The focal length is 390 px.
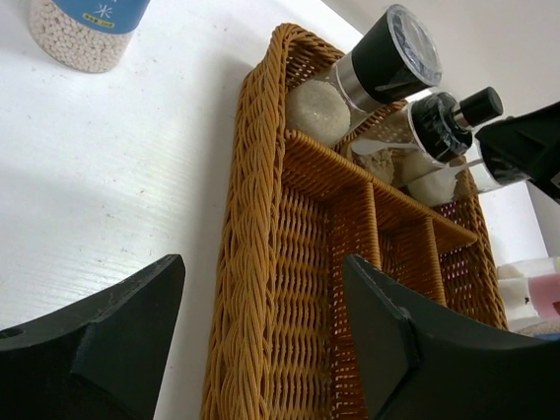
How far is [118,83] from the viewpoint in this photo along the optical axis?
0.27 meters

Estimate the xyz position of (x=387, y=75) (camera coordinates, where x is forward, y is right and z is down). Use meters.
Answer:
(0.263, 0.073, -0.091)

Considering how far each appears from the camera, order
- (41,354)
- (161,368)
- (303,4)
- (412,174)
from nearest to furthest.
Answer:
(41,354) → (161,368) → (412,174) → (303,4)

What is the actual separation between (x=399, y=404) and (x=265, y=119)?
0.21 meters

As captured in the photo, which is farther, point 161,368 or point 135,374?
point 161,368

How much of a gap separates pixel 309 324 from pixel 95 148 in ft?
0.63

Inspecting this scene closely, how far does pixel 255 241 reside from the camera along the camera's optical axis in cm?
21.9

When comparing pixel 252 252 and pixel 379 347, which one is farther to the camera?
pixel 252 252

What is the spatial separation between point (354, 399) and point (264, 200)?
153 millimetres

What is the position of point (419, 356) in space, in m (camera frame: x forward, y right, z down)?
(0.070, 0.026, 0.027)

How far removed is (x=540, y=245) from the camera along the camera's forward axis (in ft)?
2.37

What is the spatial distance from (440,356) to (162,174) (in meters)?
0.24

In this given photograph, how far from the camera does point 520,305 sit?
16.08 inches

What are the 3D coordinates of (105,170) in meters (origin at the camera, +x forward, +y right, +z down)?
(0.241, -0.111, -0.025)

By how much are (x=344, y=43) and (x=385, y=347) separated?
1.630 feet

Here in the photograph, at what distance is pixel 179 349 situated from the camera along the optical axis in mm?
228

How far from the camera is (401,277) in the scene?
0.36 m

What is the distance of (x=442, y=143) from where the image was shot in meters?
0.32

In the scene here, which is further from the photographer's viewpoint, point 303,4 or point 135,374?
point 303,4

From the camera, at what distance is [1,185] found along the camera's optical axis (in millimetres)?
201

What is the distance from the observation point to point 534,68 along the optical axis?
634 mm

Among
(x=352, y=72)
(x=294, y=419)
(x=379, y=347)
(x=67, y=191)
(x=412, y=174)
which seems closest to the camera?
(x=379, y=347)

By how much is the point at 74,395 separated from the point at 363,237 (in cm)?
25.3
